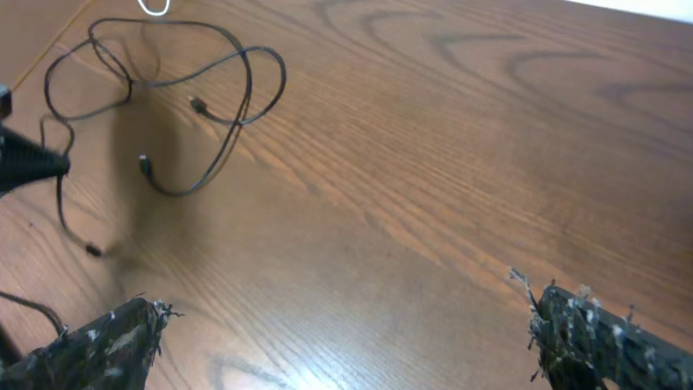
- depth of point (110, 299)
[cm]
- Maybe 47.6 cm.
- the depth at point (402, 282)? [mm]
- About 384 mm.
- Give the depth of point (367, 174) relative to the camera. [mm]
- Its depth is about 438 mm.
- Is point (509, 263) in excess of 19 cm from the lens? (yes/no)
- yes
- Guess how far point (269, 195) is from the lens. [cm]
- The camera is 46.5 cm from point (269, 195).
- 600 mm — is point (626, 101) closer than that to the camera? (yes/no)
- yes
